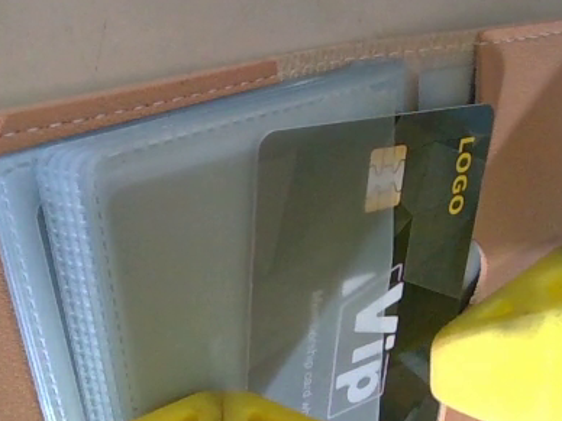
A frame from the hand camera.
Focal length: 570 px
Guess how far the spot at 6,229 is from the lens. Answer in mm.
The spot at 6,229 sits about 67 mm away.
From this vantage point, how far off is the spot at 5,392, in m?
Roughly 0.076 m.
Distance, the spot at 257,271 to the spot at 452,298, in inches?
The distance is about 2.2 in.
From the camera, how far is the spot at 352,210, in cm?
It's roughly 9.5 cm from the lens.
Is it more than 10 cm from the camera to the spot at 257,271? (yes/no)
no
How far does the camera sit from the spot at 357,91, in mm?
I'd say 89 mm.
